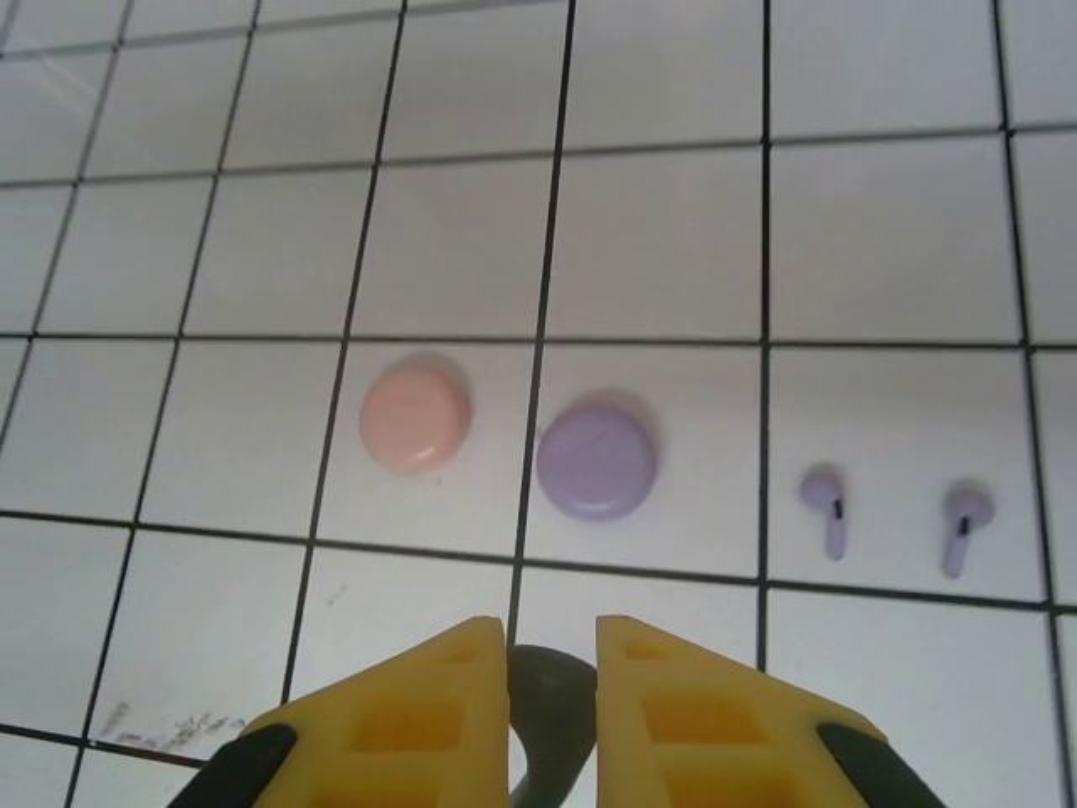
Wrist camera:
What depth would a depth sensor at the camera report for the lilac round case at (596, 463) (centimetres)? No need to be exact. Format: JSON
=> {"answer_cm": 27}
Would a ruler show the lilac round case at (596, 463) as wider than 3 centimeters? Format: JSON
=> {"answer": true}
